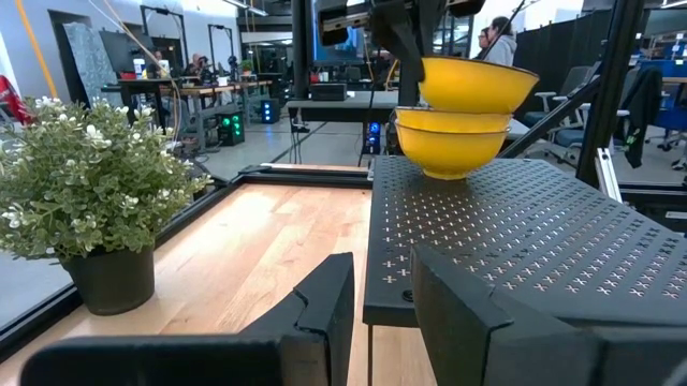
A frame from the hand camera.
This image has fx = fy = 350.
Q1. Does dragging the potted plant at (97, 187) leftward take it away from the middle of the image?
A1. Yes

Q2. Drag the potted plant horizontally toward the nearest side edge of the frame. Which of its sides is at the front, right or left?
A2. Left

